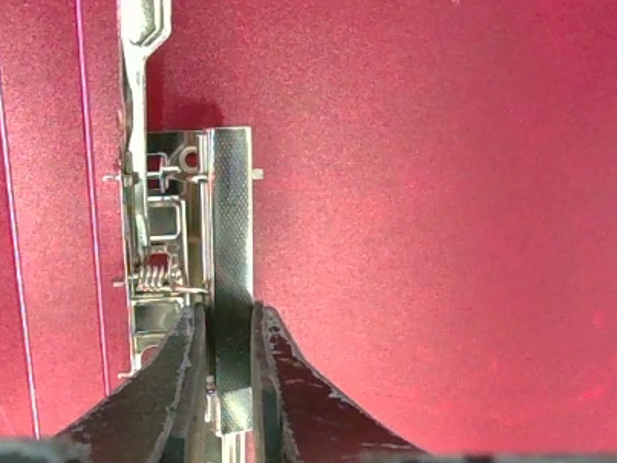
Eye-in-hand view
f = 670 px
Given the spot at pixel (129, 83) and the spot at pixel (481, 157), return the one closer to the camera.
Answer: spot at pixel (129, 83)
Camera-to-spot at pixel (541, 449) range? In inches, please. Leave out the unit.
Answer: 8.0
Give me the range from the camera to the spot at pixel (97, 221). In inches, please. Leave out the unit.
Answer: 6.0
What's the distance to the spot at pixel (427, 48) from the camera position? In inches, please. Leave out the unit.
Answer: 6.4
